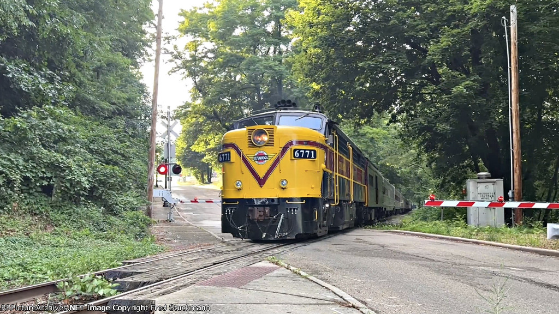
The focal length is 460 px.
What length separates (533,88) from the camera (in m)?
18.0

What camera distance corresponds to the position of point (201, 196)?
41.1m

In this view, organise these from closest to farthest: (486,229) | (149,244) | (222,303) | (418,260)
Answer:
(222,303), (418,260), (149,244), (486,229)

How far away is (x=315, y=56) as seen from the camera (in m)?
22.5

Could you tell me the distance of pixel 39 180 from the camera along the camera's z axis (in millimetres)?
12227

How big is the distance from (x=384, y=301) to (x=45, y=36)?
12467mm

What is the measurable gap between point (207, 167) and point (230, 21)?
139 ft

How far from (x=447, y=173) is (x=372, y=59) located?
791 centimetres

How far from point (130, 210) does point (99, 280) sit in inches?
413

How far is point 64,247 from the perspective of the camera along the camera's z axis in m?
9.78

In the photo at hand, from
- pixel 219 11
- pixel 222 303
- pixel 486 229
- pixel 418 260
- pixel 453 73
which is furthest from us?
pixel 219 11

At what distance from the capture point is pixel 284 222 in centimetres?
1134

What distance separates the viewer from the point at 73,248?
9.80 meters

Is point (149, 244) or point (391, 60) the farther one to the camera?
point (391, 60)

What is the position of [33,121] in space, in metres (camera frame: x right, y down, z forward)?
(-6.69, -0.96, 12.48)

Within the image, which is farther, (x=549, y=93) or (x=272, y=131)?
(x=549, y=93)

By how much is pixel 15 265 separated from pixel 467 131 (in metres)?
17.0

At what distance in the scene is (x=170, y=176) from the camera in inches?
782

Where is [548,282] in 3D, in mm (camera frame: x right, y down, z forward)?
(4097, 1918, 6984)

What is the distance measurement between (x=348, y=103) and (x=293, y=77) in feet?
15.3

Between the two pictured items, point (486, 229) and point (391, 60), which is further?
point (391, 60)

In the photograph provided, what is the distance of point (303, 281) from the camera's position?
663 centimetres

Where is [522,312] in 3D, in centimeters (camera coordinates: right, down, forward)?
(278, 178, 523)
